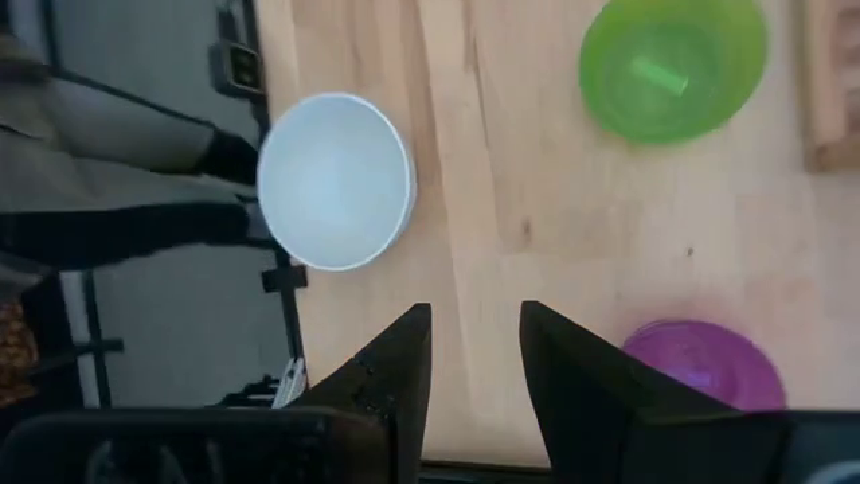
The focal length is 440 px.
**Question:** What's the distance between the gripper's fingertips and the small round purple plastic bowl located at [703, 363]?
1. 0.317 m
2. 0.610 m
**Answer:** 1

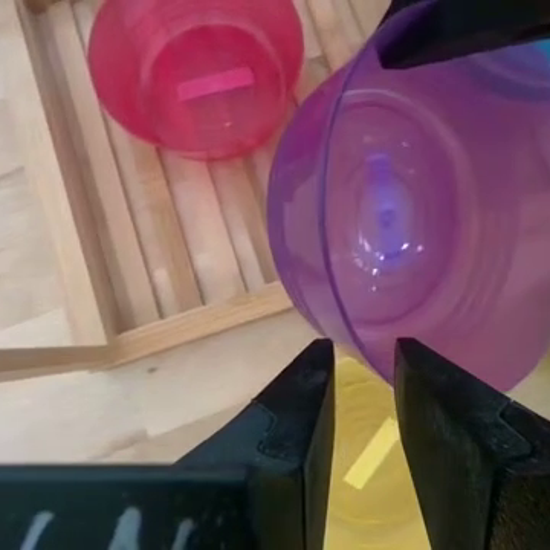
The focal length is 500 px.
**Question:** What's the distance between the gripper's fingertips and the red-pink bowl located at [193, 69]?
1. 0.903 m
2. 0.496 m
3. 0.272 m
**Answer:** 3

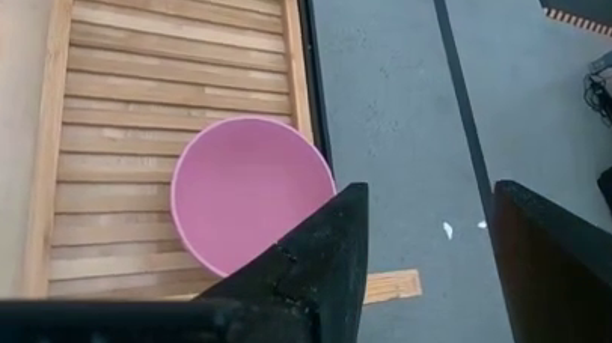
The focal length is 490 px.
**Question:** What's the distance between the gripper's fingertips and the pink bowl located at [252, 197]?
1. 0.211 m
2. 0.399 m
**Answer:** 2

